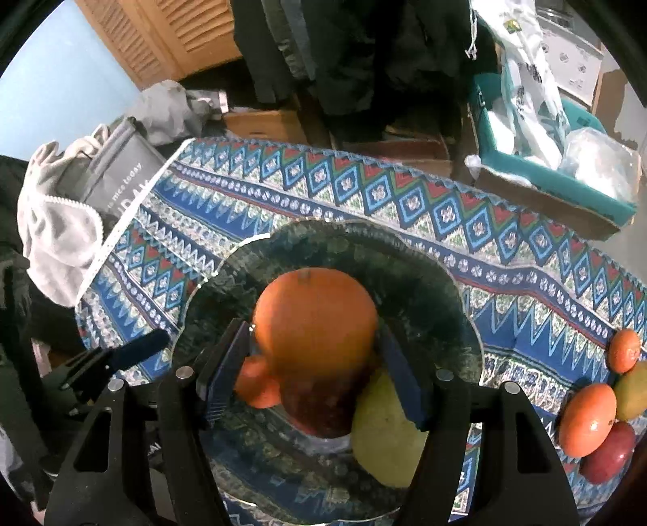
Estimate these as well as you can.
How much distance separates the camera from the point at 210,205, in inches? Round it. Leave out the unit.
13

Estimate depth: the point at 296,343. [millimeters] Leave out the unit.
91

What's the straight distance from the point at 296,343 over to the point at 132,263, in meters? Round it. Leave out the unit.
0.35

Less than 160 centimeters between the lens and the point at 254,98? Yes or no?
Yes.

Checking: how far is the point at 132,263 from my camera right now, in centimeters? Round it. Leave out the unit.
31

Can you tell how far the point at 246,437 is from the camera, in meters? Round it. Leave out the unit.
0.18

